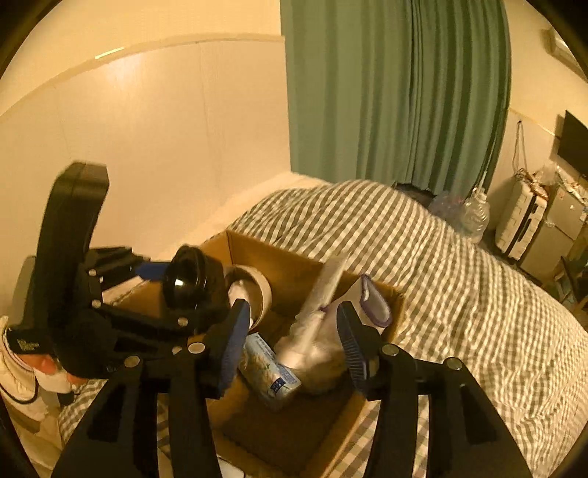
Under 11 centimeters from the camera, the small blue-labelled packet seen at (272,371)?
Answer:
Nope
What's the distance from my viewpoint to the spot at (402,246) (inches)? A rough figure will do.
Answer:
15 inches
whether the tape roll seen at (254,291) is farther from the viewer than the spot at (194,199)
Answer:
Nope
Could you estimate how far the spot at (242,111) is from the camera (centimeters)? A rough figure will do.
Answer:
62 centimeters
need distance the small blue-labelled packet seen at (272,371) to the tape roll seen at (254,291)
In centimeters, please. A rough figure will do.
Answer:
11 centimeters
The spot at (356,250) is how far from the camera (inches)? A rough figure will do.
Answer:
15 inches
